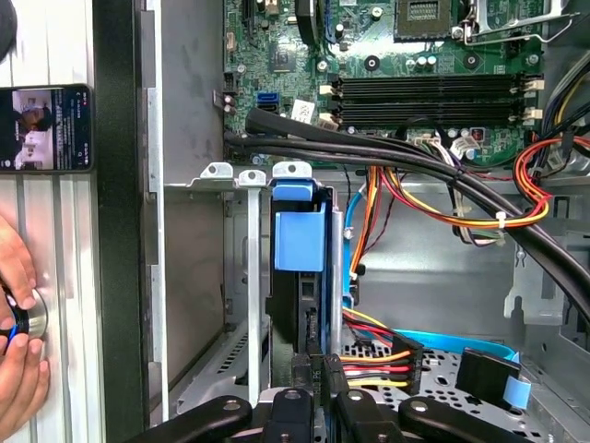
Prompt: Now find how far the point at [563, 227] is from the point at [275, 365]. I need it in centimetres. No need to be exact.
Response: around 21 centimetres

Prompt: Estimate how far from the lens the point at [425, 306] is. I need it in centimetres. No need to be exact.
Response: around 31 centimetres

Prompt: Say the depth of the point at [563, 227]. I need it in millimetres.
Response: around 243 millimetres

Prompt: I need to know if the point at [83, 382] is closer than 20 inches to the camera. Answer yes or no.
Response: yes

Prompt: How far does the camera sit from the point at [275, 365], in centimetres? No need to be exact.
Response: around 17 centimetres

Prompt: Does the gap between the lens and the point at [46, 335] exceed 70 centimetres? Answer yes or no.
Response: no

